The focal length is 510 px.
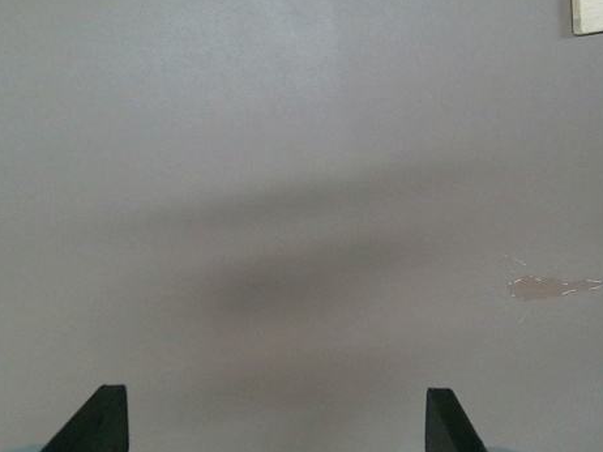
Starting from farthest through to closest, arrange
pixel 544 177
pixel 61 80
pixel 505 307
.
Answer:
pixel 505 307 → pixel 544 177 → pixel 61 80

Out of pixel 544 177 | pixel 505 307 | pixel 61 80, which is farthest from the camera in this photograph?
pixel 505 307

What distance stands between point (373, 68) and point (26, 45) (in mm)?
355

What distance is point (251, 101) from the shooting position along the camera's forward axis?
20.82 inches

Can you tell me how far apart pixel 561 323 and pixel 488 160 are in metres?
0.23

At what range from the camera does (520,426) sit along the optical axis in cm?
63.9

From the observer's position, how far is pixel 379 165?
55.1cm

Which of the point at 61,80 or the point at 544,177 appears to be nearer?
the point at 61,80

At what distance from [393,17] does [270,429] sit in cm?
49.6

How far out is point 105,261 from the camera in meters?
0.57

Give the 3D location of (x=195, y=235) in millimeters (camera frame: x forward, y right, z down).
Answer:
(563, -117, 10)

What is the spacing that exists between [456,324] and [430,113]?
0.823ft

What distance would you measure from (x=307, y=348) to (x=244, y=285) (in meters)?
0.11

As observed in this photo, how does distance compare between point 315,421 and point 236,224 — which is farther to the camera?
point 315,421

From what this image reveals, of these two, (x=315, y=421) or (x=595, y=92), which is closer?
(x=595, y=92)

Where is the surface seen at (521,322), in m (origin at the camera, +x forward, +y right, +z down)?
(0.604, 0.264, 0.115)

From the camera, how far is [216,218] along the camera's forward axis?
1.834 feet

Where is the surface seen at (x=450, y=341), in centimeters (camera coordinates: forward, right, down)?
(60.7, 17.9, 13.8)

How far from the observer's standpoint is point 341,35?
516mm

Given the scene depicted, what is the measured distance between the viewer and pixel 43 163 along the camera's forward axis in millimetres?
537

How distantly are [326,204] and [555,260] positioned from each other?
0.912 ft

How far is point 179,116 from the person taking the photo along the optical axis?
0.53m

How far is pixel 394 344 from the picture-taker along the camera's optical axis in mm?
605
